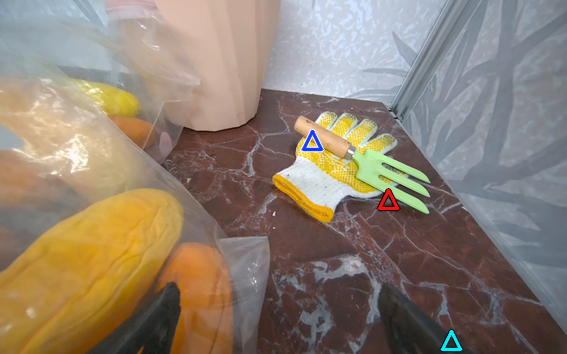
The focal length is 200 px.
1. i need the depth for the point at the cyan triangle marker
~6.2 cm
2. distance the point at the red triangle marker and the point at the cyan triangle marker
~20.0 cm
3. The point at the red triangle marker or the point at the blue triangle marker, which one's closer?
the point at the red triangle marker
